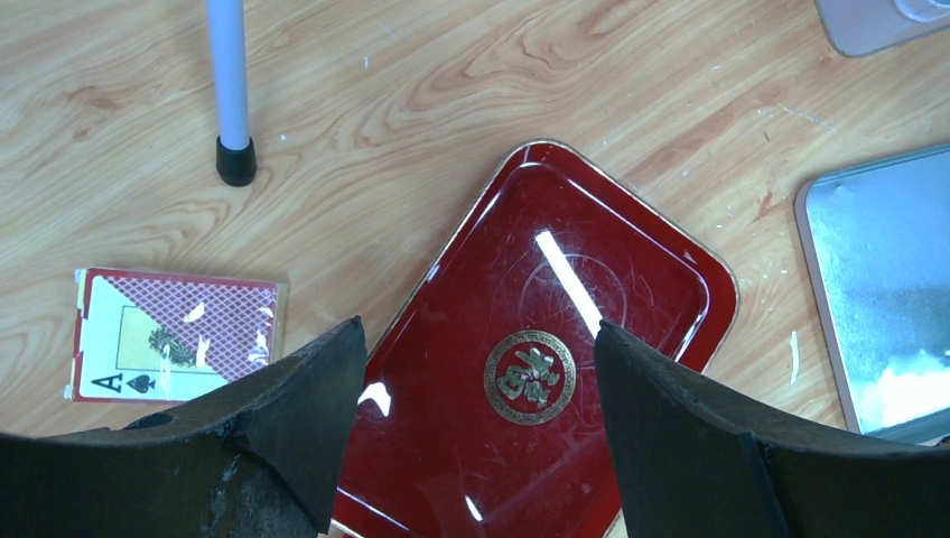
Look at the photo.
**Question:** sideways move needed to align with the glossy red tray located at (476, 460)? Answer in millimetres.
**Answer:** left: 3

**Question:** What's the distance from my viewpoint to the glossy red tray located at (476, 460)? Answer in millimetres.
**Answer:** 279

